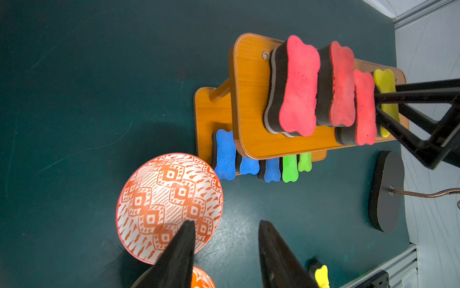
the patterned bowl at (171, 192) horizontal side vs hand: left
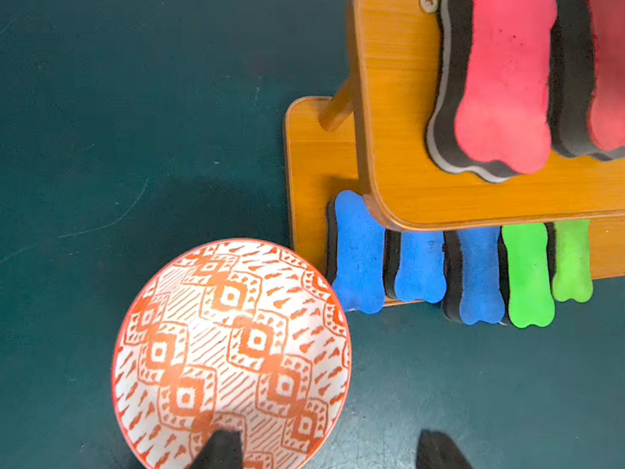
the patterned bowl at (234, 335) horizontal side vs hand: left
